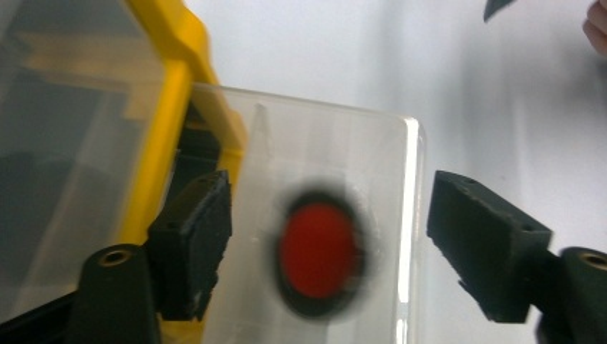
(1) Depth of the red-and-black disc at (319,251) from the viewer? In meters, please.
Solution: 0.188 m
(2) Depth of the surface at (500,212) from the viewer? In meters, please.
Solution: 0.070 m
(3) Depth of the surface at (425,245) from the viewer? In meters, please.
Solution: 0.226 m
